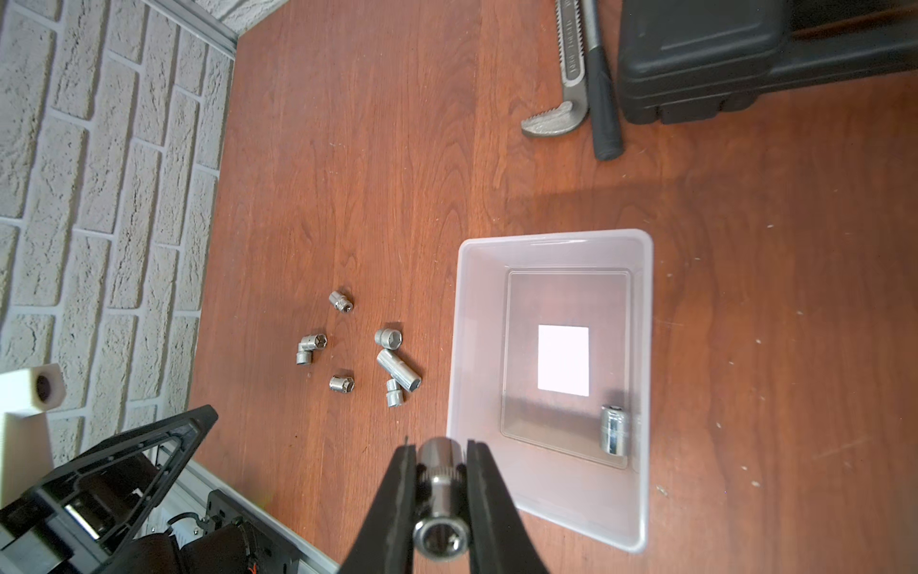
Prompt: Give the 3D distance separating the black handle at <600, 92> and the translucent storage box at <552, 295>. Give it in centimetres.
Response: About 14.6 centimetres.

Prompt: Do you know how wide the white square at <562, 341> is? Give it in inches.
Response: About 1.4 inches.

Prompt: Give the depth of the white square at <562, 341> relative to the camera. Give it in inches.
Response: About 9.5 inches.

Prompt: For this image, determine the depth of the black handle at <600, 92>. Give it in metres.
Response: About 0.240 metres.

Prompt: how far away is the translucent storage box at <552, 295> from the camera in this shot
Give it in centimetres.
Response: About 24.9 centimetres.

